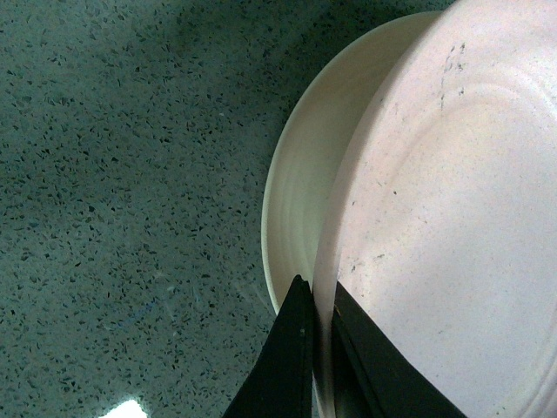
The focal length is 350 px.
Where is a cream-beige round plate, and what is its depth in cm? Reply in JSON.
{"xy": [292, 183], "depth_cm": 16.4}
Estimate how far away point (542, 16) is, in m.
0.12
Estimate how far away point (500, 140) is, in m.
0.14
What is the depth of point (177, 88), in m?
0.17
